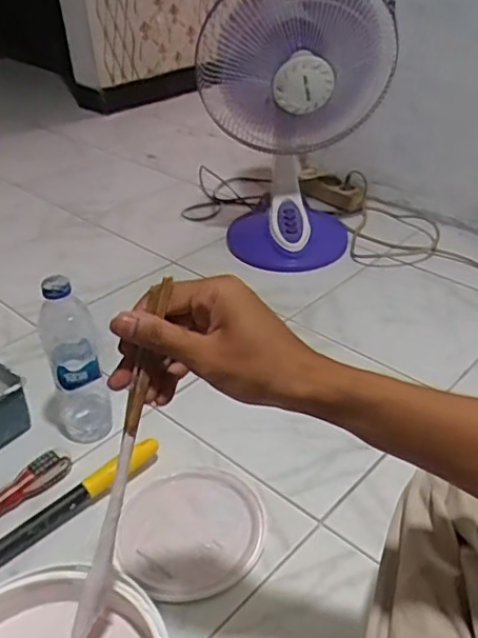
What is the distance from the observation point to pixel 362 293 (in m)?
1.132

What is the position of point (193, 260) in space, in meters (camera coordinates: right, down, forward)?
(-0.093, -0.120, 1.295)

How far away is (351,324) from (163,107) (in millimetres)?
1383

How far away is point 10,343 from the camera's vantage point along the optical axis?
3.504 ft

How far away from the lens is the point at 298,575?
680mm

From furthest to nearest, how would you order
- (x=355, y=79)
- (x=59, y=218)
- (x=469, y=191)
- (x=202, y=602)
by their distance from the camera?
1. (x=59, y=218)
2. (x=469, y=191)
3. (x=355, y=79)
4. (x=202, y=602)

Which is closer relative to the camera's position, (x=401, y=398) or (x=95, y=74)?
(x=401, y=398)

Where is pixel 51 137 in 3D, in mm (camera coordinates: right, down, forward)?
(-568, -550, 1933)

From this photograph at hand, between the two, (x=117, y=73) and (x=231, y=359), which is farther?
(x=117, y=73)

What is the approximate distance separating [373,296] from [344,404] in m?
0.761

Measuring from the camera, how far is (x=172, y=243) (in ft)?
4.547

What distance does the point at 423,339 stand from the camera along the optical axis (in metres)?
1.035

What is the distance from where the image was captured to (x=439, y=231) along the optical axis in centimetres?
131.8

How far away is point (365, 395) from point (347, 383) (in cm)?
1.4

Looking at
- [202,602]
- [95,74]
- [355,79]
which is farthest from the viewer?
[95,74]

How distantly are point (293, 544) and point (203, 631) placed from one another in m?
0.138

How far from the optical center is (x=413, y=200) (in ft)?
4.625

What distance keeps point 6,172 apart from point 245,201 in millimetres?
702

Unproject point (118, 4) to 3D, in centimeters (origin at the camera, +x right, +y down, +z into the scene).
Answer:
(-38.8, -101.8, 205.2)

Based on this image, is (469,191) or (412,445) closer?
(412,445)

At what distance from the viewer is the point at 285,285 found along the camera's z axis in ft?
3.933

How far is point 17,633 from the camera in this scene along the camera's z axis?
18.95 inches

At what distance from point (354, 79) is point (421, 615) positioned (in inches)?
38.02
